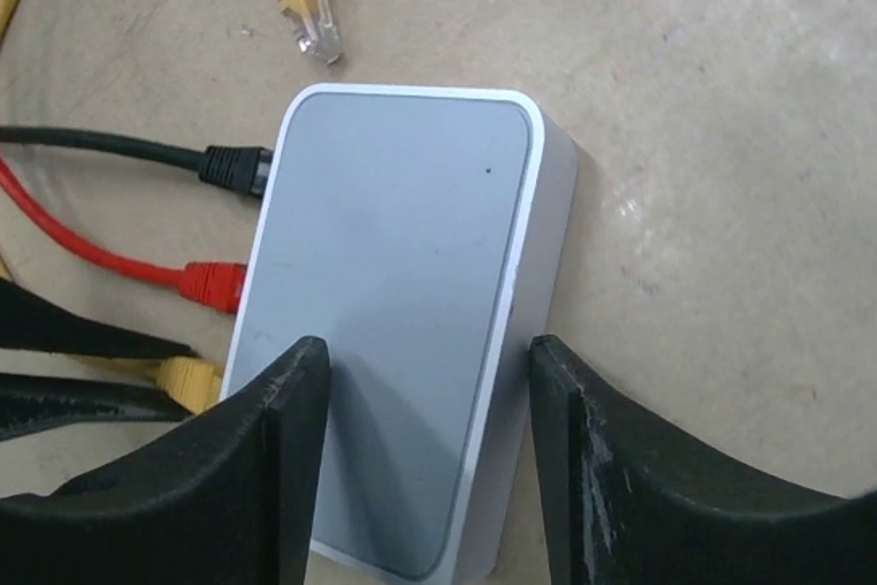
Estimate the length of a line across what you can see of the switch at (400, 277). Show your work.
Real size ≈ 10.2 cm
Endpoints: (340, 562), (441, 88)
Apparent size = √((441 − 340)² + (562 − 88)²) = 485 px
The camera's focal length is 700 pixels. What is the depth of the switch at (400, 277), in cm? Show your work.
Distance from the camera = focal length × real size / apparent size = 700 × 10.2 / 485 = 14.7 cm
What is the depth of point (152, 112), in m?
0.230
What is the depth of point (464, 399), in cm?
13.8
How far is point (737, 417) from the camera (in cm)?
13.4
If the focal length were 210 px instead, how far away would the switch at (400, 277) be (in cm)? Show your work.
Distance from the camera = focal length × real size / apparent size = 210 × 10.2 / 485 = 4.4 cm
